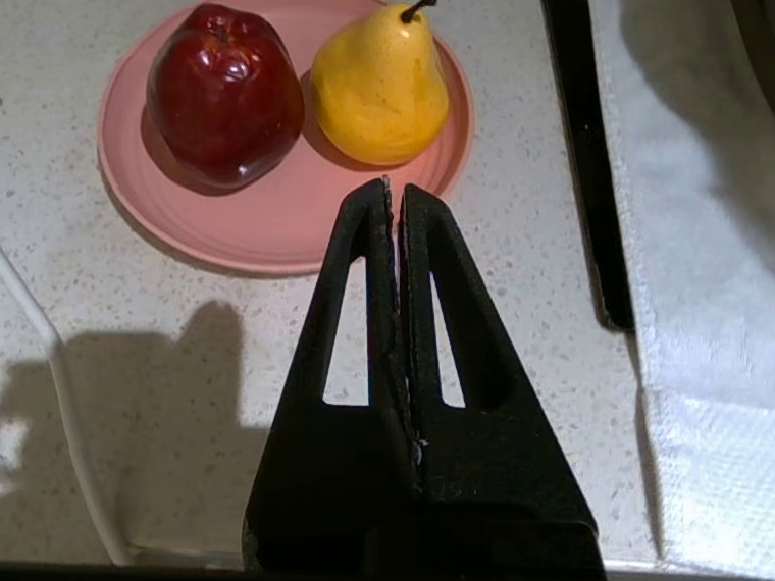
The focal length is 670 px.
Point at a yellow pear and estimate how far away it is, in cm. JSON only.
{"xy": [380, 84], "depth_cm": 30.6}
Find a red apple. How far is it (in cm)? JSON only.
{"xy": [224, 95], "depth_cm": 29.3}
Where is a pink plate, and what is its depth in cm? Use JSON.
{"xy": [269, 222], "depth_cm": 34.6}
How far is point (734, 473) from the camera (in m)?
0.280
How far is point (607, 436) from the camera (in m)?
0.292
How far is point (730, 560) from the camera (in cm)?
26.3
